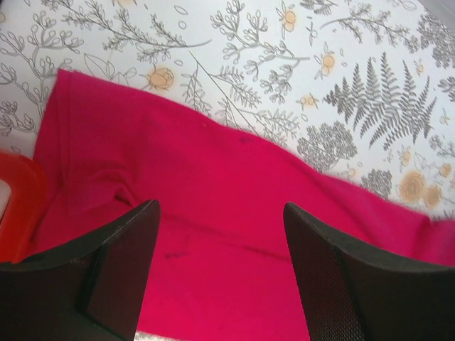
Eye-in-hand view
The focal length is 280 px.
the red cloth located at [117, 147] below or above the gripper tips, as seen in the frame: above
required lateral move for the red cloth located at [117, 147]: left
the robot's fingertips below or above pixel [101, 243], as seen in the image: above
